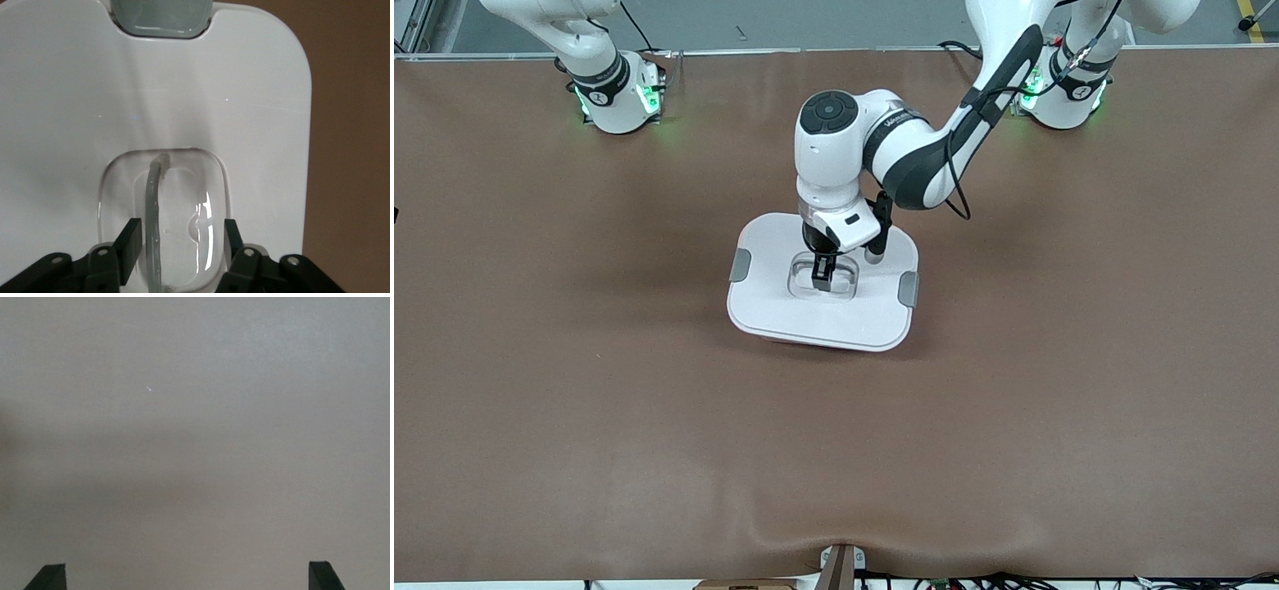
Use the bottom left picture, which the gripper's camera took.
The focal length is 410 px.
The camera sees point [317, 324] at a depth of 59 cm.
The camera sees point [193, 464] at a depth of 63 cm.
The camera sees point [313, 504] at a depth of 63 cm.
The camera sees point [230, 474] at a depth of 63 cm.
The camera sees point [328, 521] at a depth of 64 cm.
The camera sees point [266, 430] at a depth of 62 cm.
